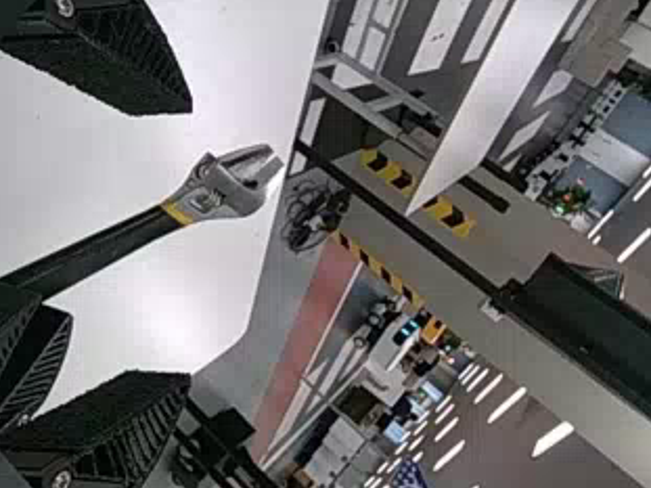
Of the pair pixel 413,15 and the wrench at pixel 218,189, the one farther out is pixel 413,15.
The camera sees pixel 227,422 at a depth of 3.60 m.
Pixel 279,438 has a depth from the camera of 7.51 m.
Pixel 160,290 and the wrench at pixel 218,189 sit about 0.42 m from each other.
